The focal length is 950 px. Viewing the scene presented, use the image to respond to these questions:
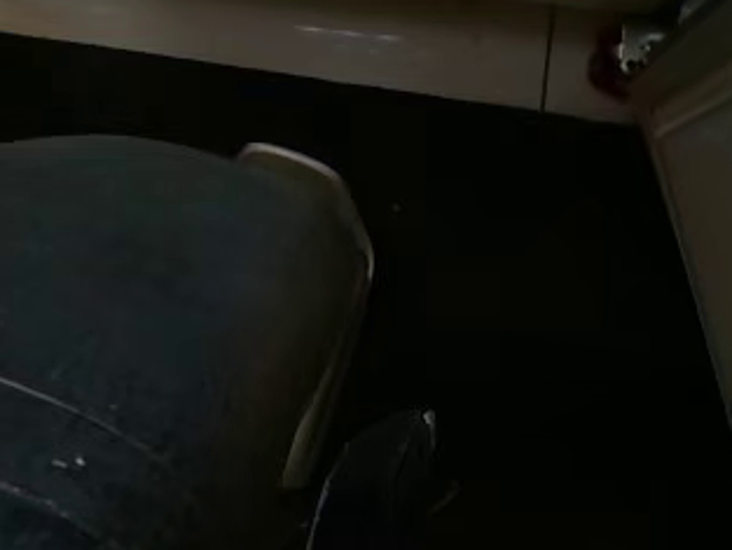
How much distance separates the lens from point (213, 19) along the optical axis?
60.8 cm

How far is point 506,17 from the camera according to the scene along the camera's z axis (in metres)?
0.596

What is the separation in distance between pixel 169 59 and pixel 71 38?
63mm

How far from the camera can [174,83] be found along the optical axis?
1.980 ft

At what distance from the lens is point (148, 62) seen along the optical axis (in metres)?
0.605

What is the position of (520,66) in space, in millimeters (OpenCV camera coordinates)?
(99, -133, 598)

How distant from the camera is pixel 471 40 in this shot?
599 mm

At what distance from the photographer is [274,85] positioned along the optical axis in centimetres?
59.6

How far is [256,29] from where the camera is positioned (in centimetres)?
60.7

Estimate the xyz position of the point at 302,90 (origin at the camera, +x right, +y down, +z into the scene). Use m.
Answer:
(-0.037, -0.114, 0.595)

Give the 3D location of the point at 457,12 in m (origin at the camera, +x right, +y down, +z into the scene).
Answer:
(0.059, -0.166, 0.599)

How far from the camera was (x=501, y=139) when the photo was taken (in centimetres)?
58.8

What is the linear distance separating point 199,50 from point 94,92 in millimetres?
68

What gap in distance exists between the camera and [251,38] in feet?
1.994
